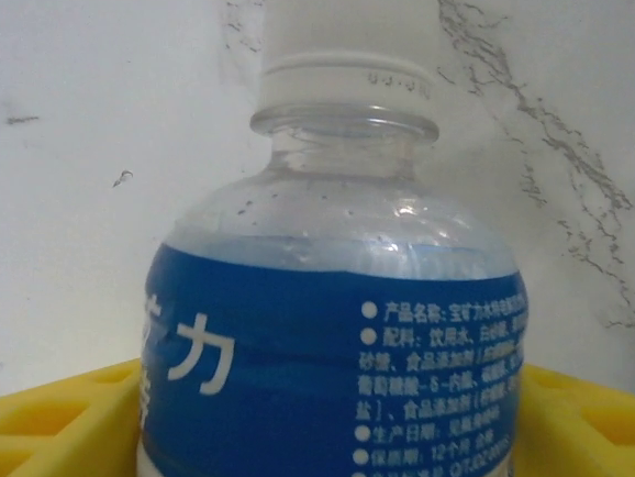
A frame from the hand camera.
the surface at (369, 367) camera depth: 0.056 m
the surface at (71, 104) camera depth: 0.099 m
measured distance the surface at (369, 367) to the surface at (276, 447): 0.016 m
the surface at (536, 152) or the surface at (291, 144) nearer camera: the surface at (291, 144)
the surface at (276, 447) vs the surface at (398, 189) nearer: the surface at (276, 447)
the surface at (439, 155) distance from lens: 0.113 m
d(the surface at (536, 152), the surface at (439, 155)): 0.028 m
